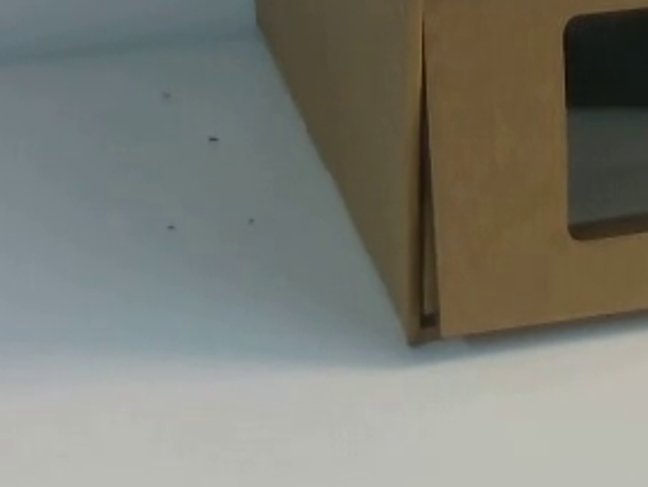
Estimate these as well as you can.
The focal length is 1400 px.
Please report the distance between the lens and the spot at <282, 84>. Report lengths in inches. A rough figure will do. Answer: Its depth is about 25 inches.
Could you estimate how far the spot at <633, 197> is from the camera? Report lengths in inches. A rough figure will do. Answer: 17 inches.
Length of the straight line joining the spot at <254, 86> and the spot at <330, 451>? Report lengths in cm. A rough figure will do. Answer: approx 28 centimeters
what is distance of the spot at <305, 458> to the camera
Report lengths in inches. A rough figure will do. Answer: I'd estimate 15 inches.
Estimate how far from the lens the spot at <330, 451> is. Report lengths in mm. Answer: Roughly 384 millimeters.
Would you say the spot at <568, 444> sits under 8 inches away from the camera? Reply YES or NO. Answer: NO.
